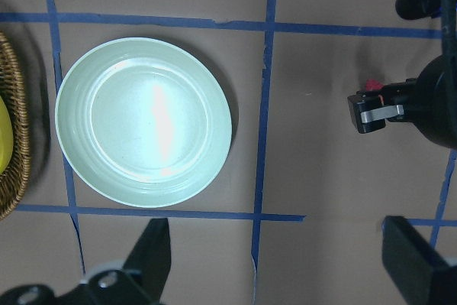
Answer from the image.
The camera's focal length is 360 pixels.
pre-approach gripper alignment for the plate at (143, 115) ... left 143 mm, up 12 mm
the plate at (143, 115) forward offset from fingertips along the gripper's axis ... 265 mm
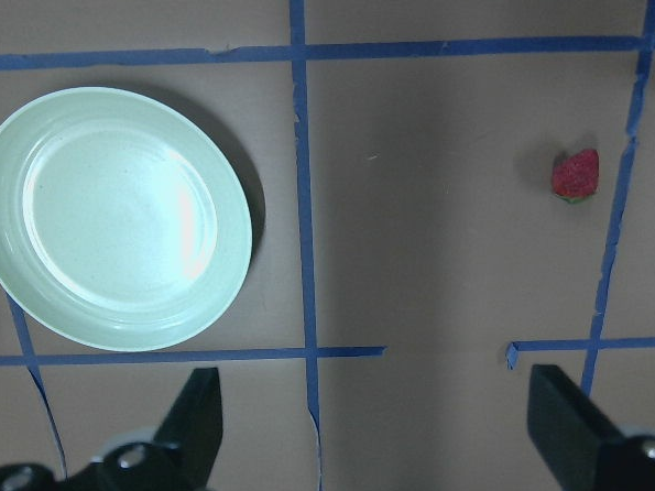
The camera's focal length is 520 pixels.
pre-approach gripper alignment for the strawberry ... right 149 mm, up 51 mm
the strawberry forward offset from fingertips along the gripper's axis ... 213 mm
